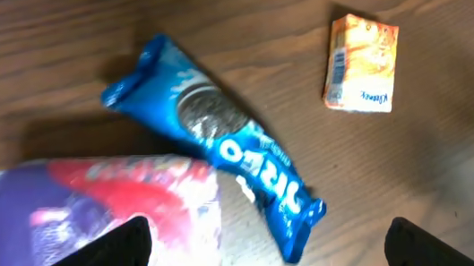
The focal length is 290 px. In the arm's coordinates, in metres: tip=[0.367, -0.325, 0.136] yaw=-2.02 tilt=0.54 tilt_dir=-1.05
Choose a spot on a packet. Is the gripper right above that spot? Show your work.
Packet: at (168, 95)
Where the gripper would land: (218, 183)
Gap right in the image ~ -0.029 m
Gap up in the image ~ 0.053 m
Image right, in the arm's axes = (cos(yaw), sin(yaw)) = (cos(-2.02), sin(-2.02)) = (-0.434, -0.901)
Image up, in the arm's axes = (-sin(yaw), cos(yaw)) = (0.901, -0.434)
Move = gap right * image right + gap up * image up = -0.029 * (-0.434, -0.901) + 0.053 * (0.901, -0.434) = (0.060, 0.003) m
New position = tip + move = (0.367, -0.325) + (0.060, 0.003) = (0.427, -0.322) m
Distance to move = sqrt(0.060**2 + 0.003**2) = 0.060 m
Lined up (within 0.02 m)? 0.060 >= 0.02, so no
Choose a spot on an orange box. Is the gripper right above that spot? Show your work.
Orange box: at (358, 88)
Where the gripper would land: (218, 183)
Gap right in the image ~ 0.110 m
Gap up in the image ~ 0.065 m
Image right, in the arm's axes = (cos(yaw), sin(yaw)) = (cos(-2.02), sin(-2.02)) = (-0.434, -0.901)
Image up, in the arm's axes = (-sin(yaw), cos(yaw)) = (0.901, -0.434)
Move = gap right * image right + gap up * image up = 0.110 * (-0.434, -0.901) + 0.065 * (0.901, -0.434) = (0.011, -0.127) m
New position = tip + move = (0.367, -0.325) + (0.011, -0.127) = (0.378, -0.452) m
Distance to move = sqrt(0.011**2 + (-0.127)**2) = 0.127 m
Lined up (within 0.02 m)? 0.127 >= 0.02, so no
